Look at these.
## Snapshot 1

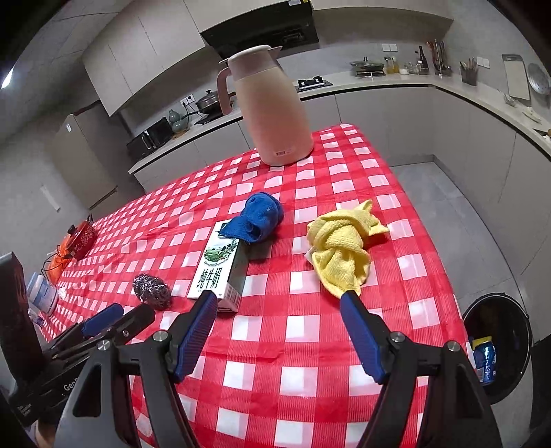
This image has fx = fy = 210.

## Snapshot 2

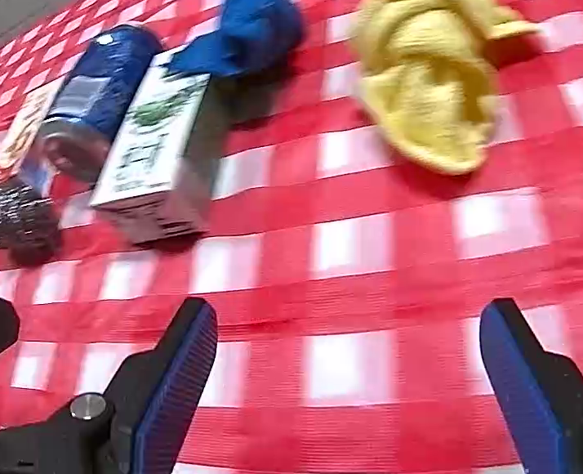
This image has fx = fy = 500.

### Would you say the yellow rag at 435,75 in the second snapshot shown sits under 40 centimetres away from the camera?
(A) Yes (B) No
(A) Yes

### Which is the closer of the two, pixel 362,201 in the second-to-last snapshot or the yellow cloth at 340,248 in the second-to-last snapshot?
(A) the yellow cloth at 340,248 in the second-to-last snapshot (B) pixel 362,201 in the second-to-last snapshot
(A) the yellow cloth at 340,248 in the second-to-last snapshot

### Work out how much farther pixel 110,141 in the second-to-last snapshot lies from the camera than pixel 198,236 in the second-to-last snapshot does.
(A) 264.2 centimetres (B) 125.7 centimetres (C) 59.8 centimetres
(B) 125.7 centimetres

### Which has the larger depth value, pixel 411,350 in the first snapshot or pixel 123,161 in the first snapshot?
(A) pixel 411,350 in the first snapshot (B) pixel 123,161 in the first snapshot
(B) pixel 123,161 in the first snapshot

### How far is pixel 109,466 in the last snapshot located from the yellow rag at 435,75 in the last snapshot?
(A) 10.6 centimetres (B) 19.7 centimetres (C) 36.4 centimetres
(B) 19.7 centimetres

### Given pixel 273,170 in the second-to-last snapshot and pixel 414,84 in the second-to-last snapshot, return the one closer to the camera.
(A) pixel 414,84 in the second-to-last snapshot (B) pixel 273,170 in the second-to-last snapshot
(B) pixel 273,170 in the second-to-last snapshot

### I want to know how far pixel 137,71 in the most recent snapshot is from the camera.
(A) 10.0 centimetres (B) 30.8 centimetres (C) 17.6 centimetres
(B) 30.8 centimetres

